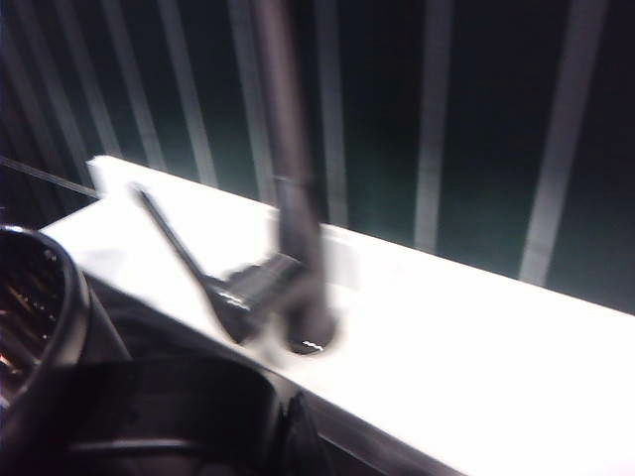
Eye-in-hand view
What depth does the camera see the point at [326, 207] at, in centimetres? Leave out the unit.
38.4

How much is the distance from the point at [326, 207] to the point at [536, 391], in centimetres? Leave out the unit.
20.7

How far from the point at [334, 416] is the point at [199, 389], in centimetres? Leave out the unit.
23.1

So how far away from us is the point at [334, 416] in this picture, in centimetres? Leave out the unit.
29.7

I want to know how far the point at [390, 297] is from the point at [613, 64]. Give it in centimetres. Leave out the unit.
22.6

